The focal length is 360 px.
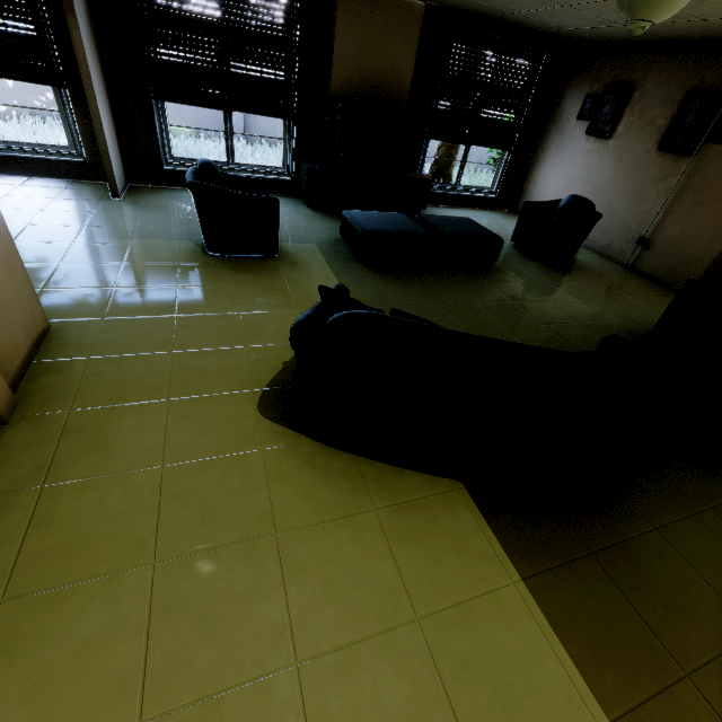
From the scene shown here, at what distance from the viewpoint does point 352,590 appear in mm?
1542

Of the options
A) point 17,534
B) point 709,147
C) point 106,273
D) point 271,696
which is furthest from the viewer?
point 709,147

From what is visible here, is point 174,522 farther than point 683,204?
No

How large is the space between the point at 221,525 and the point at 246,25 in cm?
616

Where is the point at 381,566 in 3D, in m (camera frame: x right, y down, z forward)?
(0.09, 0.93, 1.64)

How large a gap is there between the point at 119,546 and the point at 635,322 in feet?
17.0

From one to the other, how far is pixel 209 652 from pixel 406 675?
73 centimetres

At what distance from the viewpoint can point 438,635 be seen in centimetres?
146

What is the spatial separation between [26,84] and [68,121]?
6.73 m

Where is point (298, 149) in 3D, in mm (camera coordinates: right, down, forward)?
(-1032, -3486, 5949)

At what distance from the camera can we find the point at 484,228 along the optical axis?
199 inches

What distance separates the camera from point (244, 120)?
10.6 metres

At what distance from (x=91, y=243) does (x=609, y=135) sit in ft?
24.9

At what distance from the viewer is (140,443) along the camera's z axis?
195 cm

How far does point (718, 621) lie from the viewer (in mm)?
1668

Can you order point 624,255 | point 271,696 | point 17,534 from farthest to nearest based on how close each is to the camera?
point 624,255 > point 17,534 > point 271,696

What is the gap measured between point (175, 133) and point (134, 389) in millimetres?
11104

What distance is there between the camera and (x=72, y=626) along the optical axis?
4.30 ft

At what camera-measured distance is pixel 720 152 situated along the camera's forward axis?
15.3 ft

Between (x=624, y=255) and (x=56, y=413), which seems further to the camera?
(x=624, y=255)

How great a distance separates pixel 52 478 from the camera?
5.68ft

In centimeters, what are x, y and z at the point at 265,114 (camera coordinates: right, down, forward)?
(-145, -374, 547)

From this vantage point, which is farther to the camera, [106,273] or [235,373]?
[106,273]
